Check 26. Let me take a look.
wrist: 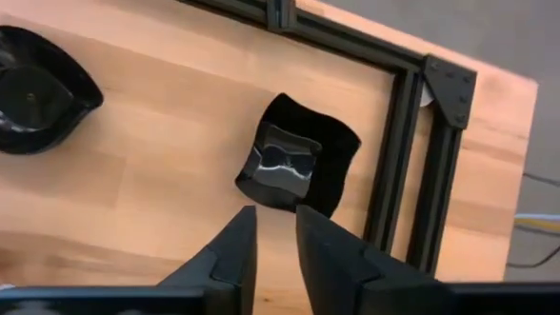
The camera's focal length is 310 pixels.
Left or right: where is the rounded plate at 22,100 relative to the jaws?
left

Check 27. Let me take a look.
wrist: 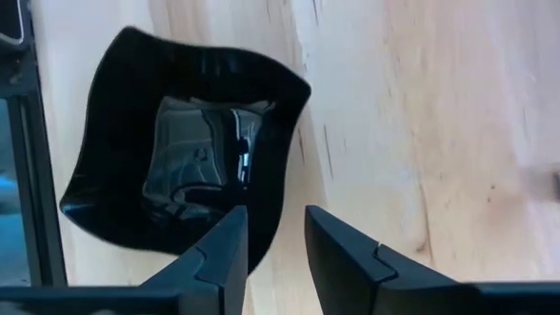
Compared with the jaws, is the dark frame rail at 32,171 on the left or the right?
left

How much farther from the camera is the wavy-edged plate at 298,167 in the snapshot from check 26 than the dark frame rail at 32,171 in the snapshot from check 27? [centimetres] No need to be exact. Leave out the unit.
12

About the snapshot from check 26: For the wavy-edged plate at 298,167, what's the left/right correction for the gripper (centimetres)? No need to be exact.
right: 3

